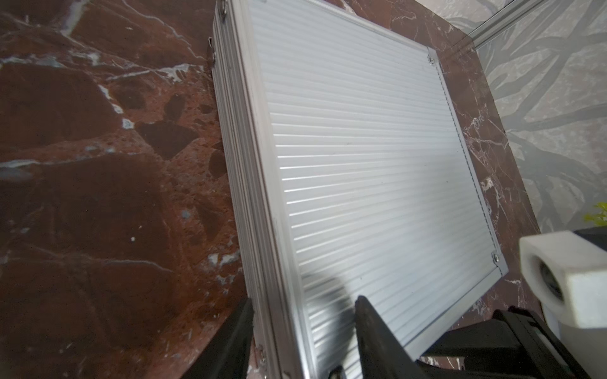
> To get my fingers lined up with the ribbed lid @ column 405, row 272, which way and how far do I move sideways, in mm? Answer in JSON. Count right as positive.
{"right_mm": 58}
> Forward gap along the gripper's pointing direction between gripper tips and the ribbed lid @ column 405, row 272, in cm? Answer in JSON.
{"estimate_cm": 2.5}
